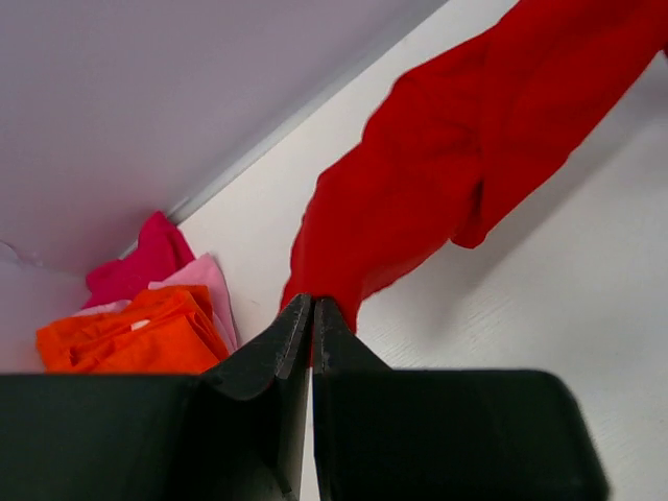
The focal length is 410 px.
Which is the closer of the two, the spot at pixel <591, 194> or the spot at pixel <637, 54>?
the spot at pixel <637, 54>

Which is the closer of the two, the spot at pixel <423, 32> or the spot at pixel <661, 209>?
the spot at pixel <661, 209>

Which is the closer of the two, the folded orange t-shirt located at <136, 334> or the spot at pixel <446, 29>?
the folded orange t-shirt located at <136, 334>

Which is the closer of the two, the spot at pixel <357, 89> or the spot at pixel <556, 245>?
the spot at pixel <556, 245>

